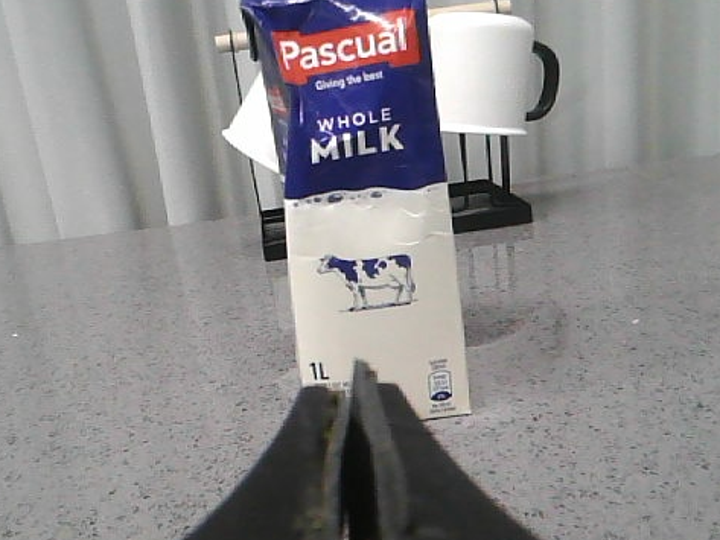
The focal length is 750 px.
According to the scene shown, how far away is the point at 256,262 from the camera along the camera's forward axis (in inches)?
24.38

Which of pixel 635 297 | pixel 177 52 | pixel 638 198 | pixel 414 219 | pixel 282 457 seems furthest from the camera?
pixel 177 52

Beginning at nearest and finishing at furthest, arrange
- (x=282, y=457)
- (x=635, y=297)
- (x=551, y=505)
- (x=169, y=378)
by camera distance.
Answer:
(x=282, y=457), (x=551, y=505), (x=169, y=378), (x=635, y=297)

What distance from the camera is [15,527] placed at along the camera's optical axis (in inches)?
11.83

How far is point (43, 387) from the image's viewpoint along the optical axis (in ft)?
1.40

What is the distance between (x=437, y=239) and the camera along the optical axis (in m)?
0.31

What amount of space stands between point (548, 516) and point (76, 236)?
24.88 inches

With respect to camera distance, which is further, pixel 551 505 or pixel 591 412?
pixel 591 412

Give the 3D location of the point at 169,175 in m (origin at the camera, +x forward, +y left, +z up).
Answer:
(0.764, 0.195, 0.097)

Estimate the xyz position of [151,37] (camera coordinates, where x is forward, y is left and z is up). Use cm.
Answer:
(71.6, 19.9, 22.3)

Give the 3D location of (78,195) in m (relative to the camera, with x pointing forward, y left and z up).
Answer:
(0.764, 0.288, 0.076)

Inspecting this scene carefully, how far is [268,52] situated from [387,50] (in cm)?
4.6

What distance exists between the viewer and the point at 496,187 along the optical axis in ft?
2.27

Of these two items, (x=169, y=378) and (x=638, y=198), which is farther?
(x=638, y=198)

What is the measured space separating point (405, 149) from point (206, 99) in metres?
0.51

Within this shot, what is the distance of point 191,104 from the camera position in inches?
29.62

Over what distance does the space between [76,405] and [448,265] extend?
218 mm

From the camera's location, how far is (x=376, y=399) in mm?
108

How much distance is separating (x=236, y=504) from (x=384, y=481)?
16 mm

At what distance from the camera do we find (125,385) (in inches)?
16.35

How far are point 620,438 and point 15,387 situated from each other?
327mm

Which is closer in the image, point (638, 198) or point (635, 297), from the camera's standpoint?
point (635, 297)

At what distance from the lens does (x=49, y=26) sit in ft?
2.33
